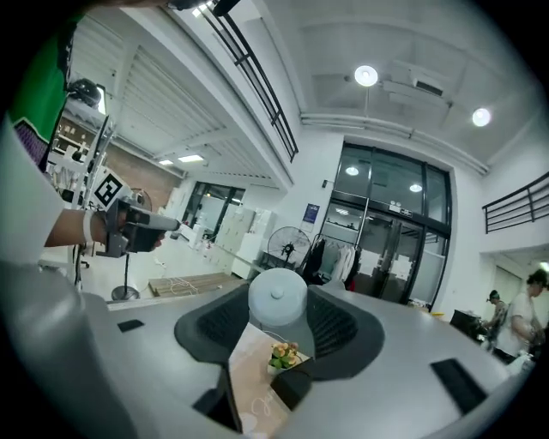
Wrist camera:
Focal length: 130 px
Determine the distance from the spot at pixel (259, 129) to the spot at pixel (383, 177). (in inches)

138.1 inches

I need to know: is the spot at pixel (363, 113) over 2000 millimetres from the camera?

Yes

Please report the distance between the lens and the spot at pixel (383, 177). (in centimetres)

299.9 centimetres

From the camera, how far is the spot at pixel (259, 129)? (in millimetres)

1823 millimetres

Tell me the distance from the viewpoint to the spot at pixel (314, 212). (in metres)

3.127 metres

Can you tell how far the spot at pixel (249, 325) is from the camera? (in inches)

22.6 inches

